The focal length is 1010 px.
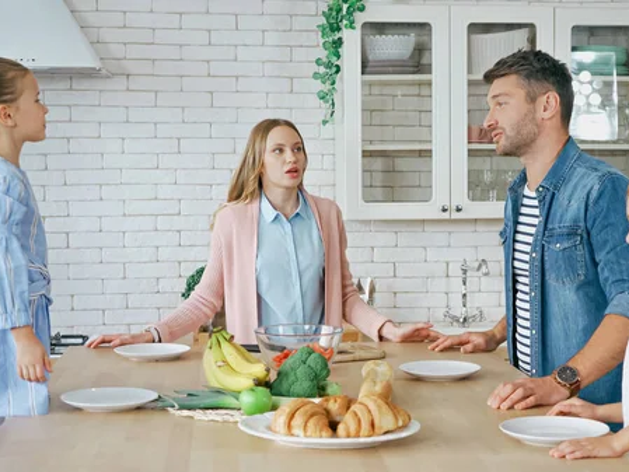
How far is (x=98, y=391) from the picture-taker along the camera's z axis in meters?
2.18

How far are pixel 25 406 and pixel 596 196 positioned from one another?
4.78 ft

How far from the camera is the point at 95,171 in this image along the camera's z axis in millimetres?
4702

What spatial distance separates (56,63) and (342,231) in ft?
5.25

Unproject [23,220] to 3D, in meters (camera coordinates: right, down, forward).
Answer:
(-0.71, -0.04, 2.50)

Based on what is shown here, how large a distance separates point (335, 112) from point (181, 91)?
717 mm

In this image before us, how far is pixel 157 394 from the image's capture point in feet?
7.04

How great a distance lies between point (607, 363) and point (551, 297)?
0.38 metres

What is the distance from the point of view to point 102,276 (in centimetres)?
470

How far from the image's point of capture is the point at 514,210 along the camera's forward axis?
2.89 meters

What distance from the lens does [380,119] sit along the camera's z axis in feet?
15.0

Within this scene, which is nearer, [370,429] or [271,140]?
[370,429]

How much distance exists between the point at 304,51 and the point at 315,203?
64.2 inches

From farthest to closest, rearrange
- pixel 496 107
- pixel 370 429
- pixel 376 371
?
pixel 496 107
pixel 376 371
pixel 370 429

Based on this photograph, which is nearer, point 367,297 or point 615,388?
point 615,388

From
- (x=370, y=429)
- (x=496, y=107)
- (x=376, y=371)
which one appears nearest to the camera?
(x=370, y=429)

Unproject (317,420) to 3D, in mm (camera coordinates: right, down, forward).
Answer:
(5, 321, 1759)

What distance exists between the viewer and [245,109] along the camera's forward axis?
4.73m

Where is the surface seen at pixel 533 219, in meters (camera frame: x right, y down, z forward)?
(0.61, -0.05, 2.79)

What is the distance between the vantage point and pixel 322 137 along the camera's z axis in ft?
15.6

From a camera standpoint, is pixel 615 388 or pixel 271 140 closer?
pixel 615 388

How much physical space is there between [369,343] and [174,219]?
1968mm

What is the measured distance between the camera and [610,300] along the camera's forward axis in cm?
244
